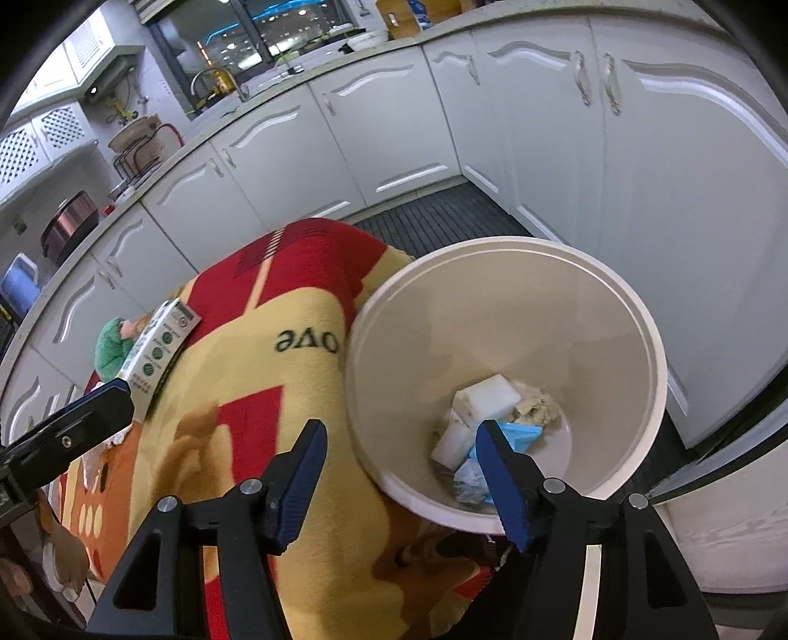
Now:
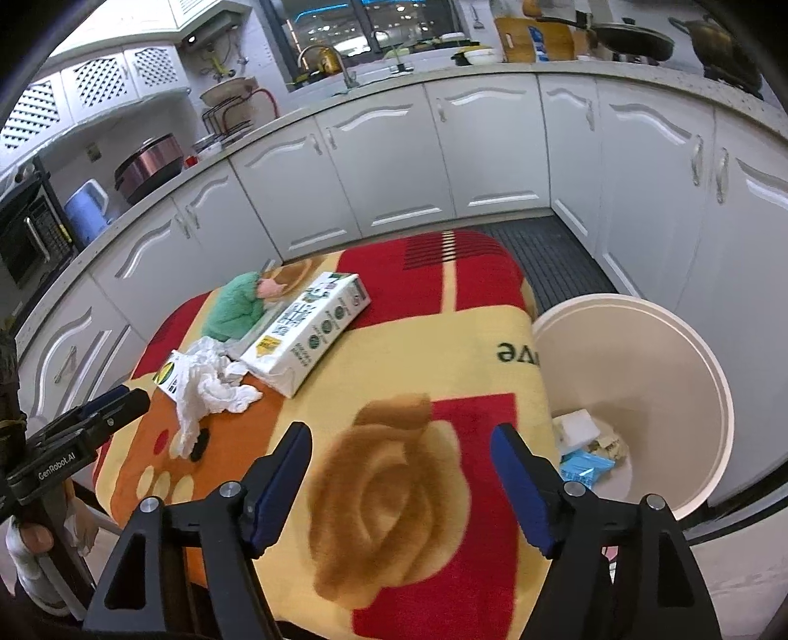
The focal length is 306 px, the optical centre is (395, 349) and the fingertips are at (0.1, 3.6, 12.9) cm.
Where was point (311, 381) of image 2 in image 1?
[155, 405]
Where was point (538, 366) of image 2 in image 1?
[322, 348]
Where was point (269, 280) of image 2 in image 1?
[133, 320]
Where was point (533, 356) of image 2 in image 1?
[317, 337]
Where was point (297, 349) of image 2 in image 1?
[135, 379]
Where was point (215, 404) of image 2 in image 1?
[106, 440]
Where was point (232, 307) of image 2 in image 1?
[106, 352]
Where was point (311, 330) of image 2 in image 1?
[144, 359]
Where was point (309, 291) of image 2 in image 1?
[150, 323]
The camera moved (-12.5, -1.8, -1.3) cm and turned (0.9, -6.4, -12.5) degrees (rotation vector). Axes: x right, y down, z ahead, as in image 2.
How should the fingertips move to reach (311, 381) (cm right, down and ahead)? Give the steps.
Match in image 1: (155, 405)
Lens distortion: too large to triangulate
Depth ≈ 24.1 cm
Right of the camera ≈ -6.8 cm
Down from the camera ≈ 2.6 cm
Offset = (right, down, depth) - fingertips = (-6.8, 2.6, 24.1) - (0.1, 3.6, 12.9) = (-6.9, -1.0, 11.2) cm
Between the fingers? no
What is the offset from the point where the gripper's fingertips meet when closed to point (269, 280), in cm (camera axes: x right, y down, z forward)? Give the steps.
Match in image 1: (133, 320)
Lens distortion: too large to triangulate
Depth ≈ 27.5 cm
Right of the camera ≈ -12.3 cm
Down from the camera ≈ -6.8 cm
Offset = (right, down, depth) - fingertips = (-12.3, -6.8, 27.5) - (0.1, 3.6, 12.9) = (-12.4, -10.4, 14.6) cm
Between the fingers? no
